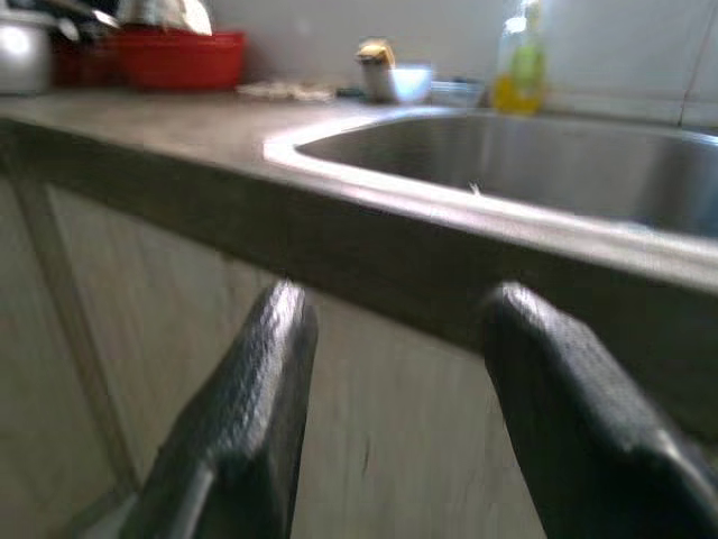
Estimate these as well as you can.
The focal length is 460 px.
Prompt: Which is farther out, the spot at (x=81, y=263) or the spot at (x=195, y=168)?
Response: the spot at (x=81, y=263)

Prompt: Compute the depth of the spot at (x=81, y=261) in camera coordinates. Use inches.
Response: approximately 26.0 inches

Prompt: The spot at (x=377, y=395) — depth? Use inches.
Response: approximately 14.4 inches

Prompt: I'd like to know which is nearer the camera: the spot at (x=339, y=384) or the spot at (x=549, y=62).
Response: the spot at (x=339, y=384)

